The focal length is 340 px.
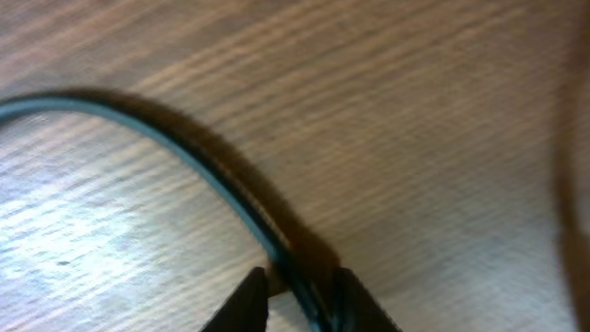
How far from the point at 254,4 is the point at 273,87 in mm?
23

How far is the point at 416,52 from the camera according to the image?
90 mm

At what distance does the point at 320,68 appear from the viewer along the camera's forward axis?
93mm

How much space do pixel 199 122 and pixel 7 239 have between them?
0.071 meters

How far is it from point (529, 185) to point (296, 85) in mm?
71

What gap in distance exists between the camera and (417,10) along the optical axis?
8.9 cm

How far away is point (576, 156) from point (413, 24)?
0.191 ft

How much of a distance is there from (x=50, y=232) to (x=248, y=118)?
0.233 feet

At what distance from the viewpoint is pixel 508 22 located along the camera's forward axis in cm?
8.8

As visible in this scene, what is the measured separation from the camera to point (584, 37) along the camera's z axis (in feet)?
0.285

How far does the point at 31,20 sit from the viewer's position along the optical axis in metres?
0.097

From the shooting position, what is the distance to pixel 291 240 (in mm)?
99

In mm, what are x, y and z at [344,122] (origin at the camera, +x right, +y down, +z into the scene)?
(14, -12, 94)

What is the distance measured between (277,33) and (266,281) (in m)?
0.069

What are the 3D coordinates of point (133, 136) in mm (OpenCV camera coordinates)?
(-47, -9, 99)

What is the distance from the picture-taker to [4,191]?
4.07 inches

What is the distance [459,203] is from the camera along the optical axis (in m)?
0.094

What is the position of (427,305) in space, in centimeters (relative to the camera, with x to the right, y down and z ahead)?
(3.9, 4.1, 9.8)
